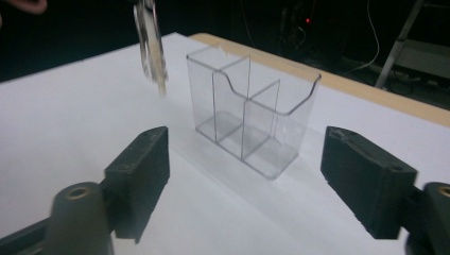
Grasp planning: width of the organizer at pixel (252, 106)?
[A] 71 mm
[B] 39 mm
[C] 130 mm
Answer: C
How far does the camera sit from the frosted pen at pixel (152, 55)?
[A] 156 mm
[B] 263 mm
Answer: A
What's the z-distance of the organizer at pixel (252, 106) from the camera?
[A] 117 mm
[B] 67 mm
[C] 205 mm
Answer: C
